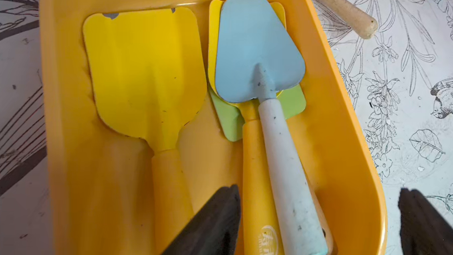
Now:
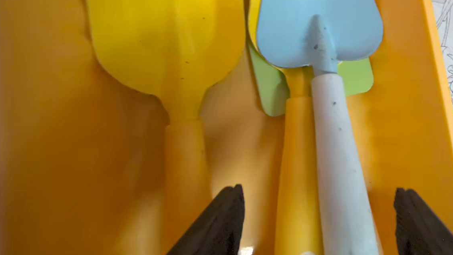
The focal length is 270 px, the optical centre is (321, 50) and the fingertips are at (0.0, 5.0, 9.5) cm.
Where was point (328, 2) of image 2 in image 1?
[264, 53]
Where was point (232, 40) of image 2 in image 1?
[197, 90]
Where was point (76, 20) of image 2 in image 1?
[86, 88]
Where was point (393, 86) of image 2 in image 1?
[319, 104]
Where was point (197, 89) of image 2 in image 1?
[174, 128]
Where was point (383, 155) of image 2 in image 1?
[322, 157]
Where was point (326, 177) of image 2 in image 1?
[272, 167]
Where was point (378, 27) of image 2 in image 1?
[301, 64]
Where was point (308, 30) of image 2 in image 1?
[253, 74]
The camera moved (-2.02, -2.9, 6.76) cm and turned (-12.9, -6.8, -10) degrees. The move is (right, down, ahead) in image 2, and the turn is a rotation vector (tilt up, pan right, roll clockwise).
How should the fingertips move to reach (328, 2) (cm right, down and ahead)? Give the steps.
In image 1: (264, 53)
Lens distortion: small
Corrected for the turn = (264, 53) rotated by (12.9, 6.8, 10) degrees = (301, -15)
Shift in x = 301 - 328 = -27 px
Pixels from centre = 301 - 321 = -20 px
Depth = (focal length × move right - pixels from centre × move ahead) / shift = (270 × (-2.02) - (-20) × 6.76) / (-27) = (-545.4 - (-135.2)) / (-27) = -410.2 / (-27) = 15.2 cm
Right of the camera ≈ 0.4 cm
Down from the camera ≈ -2.5 cm
Offset = (right, down, depth) - fingertips = (0.4, -2.5, 15.2) - (0.0, 5.0, 9.5) = (0.4, -7.5, 5.7) cm
Would closing now pinch that exact spot? no
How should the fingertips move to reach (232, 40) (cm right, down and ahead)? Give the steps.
In image 1: (197, 90)
Lens distortion: small, but non-square pixels can throw off triangulation
Depth by eye ≈ 14.2 cm
Right of the camera = (x - centre x) × depth / focal length = (232 - 321) × 14.2 / 270 = -4.7 cm
Down from the camera = (y - centre y) × depth / focal length = (40 - 50) × 14.2 / 270 = -0.5 cm
Offset = (right, down, depth) - fingertips = (-4.7, -0.5, 14.2) - (0.0, 5.0, 9.5) = (-4.7, -5.5, 4.7) cm
Would closing now pinch that exact spot? no
